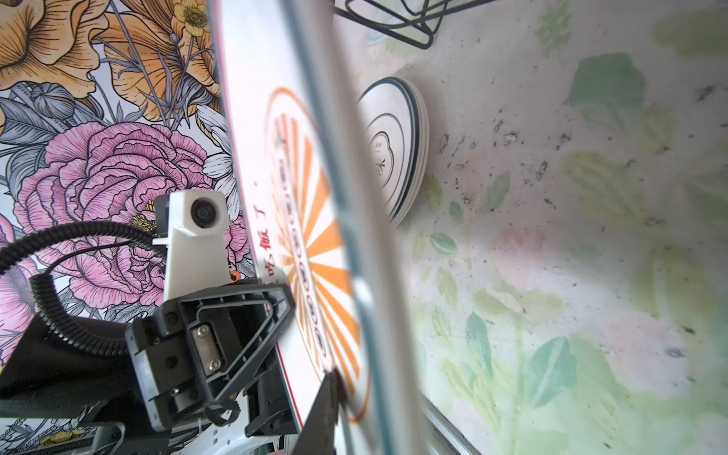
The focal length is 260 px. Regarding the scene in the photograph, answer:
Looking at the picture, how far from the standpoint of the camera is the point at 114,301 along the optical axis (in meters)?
0.501

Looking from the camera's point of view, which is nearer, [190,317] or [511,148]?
[190,317]

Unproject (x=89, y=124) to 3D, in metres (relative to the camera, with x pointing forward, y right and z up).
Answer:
(0.444, -0.464, 0.192)

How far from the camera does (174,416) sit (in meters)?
0.151

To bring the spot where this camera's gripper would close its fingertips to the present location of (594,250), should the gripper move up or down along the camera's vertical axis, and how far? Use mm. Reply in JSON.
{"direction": "up", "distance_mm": 46}

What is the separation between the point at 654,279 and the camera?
133mm

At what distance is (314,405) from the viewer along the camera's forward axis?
7.3 cm

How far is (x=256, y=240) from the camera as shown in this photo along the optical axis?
0.172m

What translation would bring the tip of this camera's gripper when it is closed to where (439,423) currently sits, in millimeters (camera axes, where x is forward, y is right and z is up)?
(159, 84, -119)

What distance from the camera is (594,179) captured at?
0.508ft

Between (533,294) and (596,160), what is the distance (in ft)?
0.288

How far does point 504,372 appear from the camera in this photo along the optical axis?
0.199m

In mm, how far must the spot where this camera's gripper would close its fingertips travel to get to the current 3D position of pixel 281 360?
92

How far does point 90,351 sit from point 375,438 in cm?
22.2

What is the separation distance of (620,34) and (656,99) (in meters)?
0.044

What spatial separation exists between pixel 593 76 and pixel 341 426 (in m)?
0.227

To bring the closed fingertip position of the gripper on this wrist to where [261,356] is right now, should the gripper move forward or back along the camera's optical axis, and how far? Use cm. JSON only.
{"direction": "forward", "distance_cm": 5.7}

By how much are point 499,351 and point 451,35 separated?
0.280m

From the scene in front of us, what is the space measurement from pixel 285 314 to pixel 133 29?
1.992 ft

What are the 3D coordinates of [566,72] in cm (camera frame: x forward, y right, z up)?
(16.9, 13.9, 10.5)

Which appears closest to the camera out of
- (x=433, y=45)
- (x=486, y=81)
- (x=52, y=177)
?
(x=486, y=81)

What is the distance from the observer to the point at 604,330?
149 mm

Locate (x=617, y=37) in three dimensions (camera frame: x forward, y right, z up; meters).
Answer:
(0.148, 0.151, 0.110)

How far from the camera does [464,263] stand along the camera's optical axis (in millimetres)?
233

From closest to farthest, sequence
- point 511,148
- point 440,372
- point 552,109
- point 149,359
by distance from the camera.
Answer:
1. point 149,359
2. point 552,109
3. point 511,148
4. point 440,372

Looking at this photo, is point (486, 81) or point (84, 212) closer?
point (486, 81)

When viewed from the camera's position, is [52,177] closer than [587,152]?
No
